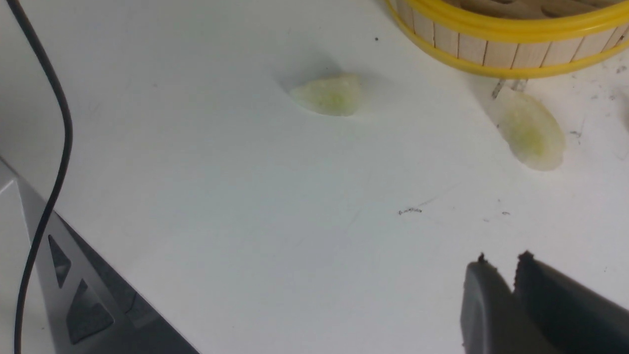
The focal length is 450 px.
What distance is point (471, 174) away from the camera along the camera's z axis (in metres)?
0.318

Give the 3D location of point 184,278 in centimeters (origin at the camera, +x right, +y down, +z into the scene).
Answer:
(-10.5, 8.2, 36.8)

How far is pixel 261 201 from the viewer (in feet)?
1.185

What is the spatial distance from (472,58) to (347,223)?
0.146 meters

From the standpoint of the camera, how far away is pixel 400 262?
12.59 inches

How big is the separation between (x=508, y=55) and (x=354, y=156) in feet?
0.414

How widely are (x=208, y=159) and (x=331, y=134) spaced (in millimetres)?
108

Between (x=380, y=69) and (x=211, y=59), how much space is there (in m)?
0.151

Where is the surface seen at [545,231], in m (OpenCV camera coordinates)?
(0.153, 0.036, 0.296)

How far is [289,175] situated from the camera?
1.177ft

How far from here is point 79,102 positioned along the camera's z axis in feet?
1.436

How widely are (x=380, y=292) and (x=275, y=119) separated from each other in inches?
6.33

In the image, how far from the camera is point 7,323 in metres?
0.501

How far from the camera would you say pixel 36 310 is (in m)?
0.510

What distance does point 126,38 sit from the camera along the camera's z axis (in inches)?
17.19

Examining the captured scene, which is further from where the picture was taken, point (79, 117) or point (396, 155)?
point (79, 117)

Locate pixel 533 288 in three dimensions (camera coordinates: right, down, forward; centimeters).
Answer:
(4.6, 2.3, 9.4)

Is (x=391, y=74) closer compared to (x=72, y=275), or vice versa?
(x=391, y=74)

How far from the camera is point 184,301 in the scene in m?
0.364

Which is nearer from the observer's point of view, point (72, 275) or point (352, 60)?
point (352, 60)

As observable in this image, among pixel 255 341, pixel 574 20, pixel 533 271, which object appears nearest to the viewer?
pixel 533 271

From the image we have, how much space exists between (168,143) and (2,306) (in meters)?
0.289

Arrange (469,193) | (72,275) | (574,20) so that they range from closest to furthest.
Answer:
(574,20)
(469,193)
(72,275)
